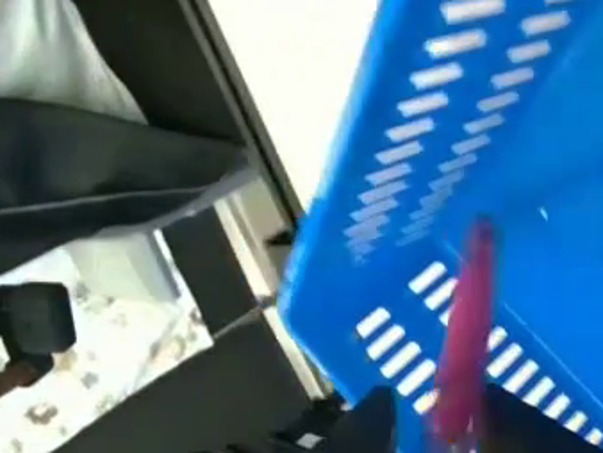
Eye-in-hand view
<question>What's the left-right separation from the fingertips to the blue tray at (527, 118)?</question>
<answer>right 0.023 m</answer>
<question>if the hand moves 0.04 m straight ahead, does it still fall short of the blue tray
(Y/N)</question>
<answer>Y</answer>
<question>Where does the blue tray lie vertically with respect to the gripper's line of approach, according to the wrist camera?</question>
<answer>up 0.049 m</answer>
